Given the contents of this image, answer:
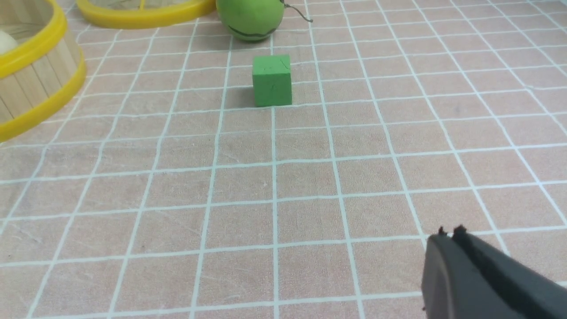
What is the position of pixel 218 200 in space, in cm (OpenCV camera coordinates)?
(-5.4, 2.5, 29.8)

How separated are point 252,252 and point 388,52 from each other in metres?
0.284

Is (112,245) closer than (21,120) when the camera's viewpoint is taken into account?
Yes

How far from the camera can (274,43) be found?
46.9cm

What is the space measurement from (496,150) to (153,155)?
278mm

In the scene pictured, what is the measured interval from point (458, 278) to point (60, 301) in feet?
0.803

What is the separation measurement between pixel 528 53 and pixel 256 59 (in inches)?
11.12

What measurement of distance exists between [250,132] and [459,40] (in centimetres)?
26.6

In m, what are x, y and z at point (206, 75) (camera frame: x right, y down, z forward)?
(-0.090, -0.096, 0.426)

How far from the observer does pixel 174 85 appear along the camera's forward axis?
16.33 inches

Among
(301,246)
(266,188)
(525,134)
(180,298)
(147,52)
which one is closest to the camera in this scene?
(180,298)

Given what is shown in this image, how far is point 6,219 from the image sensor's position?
296 millimetres

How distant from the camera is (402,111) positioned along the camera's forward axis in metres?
0.362

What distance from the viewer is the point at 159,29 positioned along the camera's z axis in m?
0.513

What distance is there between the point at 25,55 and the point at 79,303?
23.2 cm

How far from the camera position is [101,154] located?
1.123ft

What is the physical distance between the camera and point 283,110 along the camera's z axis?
37.4cm

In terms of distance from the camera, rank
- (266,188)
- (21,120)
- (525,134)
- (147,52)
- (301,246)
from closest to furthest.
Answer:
(301,246), (266,188), (525,134), (21,120), (147,52)

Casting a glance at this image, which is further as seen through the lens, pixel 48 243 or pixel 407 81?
pixel 407 81

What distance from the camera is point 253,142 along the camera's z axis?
1.127 ft

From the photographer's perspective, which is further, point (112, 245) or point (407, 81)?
point (407, 81)

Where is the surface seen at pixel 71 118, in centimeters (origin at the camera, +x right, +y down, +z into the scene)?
(-20.8, -4.5, 38.2)

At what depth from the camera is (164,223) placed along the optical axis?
285mm
